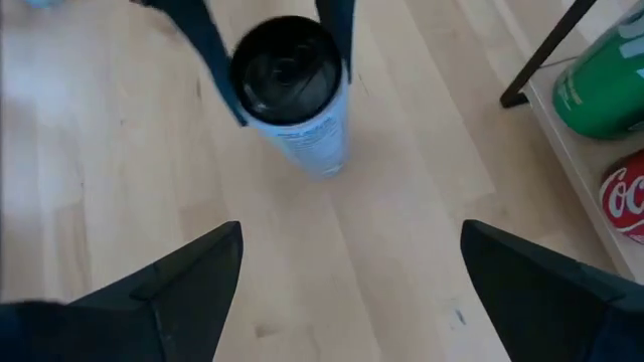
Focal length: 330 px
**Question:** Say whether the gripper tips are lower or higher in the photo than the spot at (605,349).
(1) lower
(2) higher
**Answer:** 2

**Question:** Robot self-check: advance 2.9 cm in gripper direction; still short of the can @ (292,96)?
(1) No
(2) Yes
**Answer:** 2

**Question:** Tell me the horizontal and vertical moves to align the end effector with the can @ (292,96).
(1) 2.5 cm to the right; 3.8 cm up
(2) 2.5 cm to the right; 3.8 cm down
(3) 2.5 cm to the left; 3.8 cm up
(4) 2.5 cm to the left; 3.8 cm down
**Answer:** 3

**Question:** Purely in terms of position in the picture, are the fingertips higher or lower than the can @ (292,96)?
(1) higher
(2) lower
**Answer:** 2

